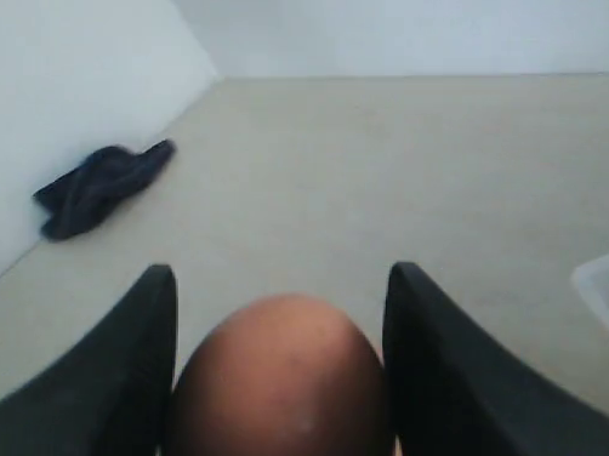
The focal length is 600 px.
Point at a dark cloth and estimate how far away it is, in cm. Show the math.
Position in the image: (100, 187)
Opposite edges: (42, 225), (167, 139)
Apparent span = √((167 − 42)² + (225 − 139)²) = 152 px
Actual span ≈ 20.2 cm
Distance = focal length × actual span / apparent span = 600 × 20.2 / 152 = 79.7 cm
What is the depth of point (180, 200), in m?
0.728
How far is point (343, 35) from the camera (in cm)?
69.7
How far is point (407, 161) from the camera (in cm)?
56.7
